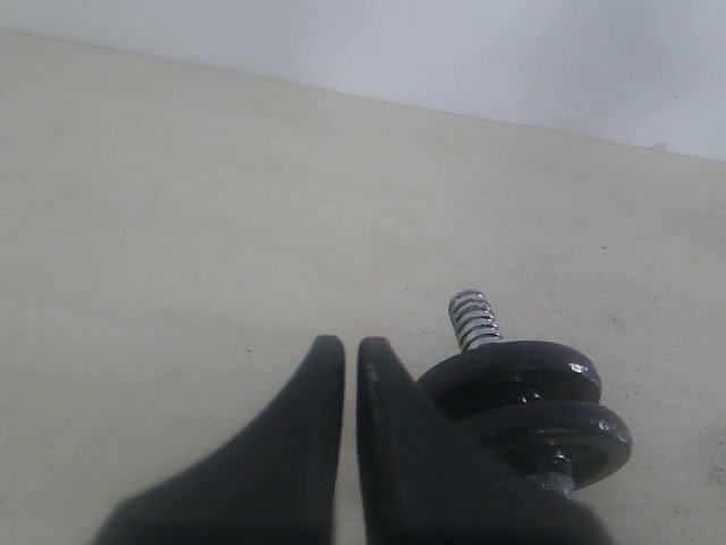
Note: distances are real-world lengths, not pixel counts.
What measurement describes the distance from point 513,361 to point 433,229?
0.216m

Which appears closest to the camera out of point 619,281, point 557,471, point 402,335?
point 557,471

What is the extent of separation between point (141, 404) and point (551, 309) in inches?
10.89

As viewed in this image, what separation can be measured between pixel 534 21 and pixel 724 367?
1.164ft

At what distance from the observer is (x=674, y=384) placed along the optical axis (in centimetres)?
36.5

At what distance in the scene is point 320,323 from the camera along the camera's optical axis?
35.3 cm

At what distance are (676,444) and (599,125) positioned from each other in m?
0.407

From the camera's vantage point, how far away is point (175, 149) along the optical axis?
0.485 metres

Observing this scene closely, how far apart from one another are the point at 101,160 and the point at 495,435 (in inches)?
14.66

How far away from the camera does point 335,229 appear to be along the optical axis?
0.434m

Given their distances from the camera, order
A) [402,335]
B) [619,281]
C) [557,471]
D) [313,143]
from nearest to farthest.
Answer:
[557,471]
[402,335]
[619,281]
[313,143]

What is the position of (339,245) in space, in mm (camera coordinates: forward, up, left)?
(419, 1, 16)

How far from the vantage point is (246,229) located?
1.363ft

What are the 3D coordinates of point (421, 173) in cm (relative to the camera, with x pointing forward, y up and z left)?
(52.8, 7.0, -5.8)

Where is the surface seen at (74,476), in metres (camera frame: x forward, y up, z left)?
(0.254, -0.103, 0.129)

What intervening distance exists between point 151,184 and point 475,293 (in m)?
0.269

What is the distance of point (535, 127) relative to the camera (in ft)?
2.096

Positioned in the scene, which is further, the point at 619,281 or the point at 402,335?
the point at 619,281

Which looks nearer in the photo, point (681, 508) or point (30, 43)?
point (681, 508)

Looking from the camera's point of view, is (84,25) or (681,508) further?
(84,25)

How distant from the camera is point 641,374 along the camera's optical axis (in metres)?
0.367

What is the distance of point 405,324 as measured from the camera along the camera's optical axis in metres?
0.366

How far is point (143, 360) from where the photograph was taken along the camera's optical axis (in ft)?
1.015
